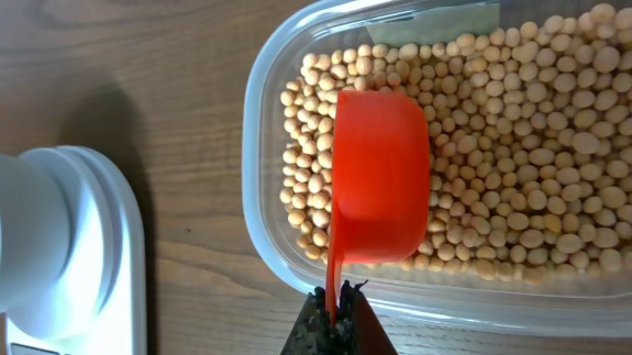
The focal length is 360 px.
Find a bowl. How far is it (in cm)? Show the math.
Pixel: (14, 186)
Edges: (23, 162), (23, 300)
Apparent size = 300 - 162 = 138 px
Real size ≈ 8.9 cm
Distance = focal length * real size / apparent size = 360 * 8.9 / 138 = 23.2 cm
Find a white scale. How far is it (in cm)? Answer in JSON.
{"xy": [76, 330], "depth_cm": 25.4}
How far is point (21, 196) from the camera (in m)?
0.214
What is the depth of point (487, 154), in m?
0.141
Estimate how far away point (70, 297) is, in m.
0.247
